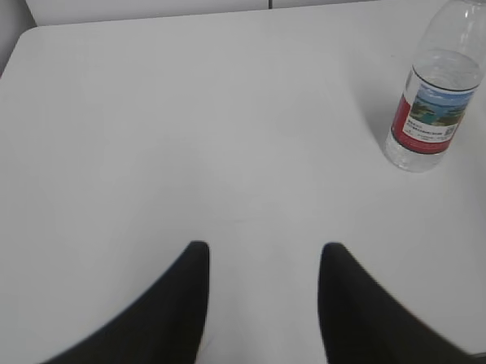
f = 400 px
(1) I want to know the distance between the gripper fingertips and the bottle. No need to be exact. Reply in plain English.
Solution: Looks like 30cm.
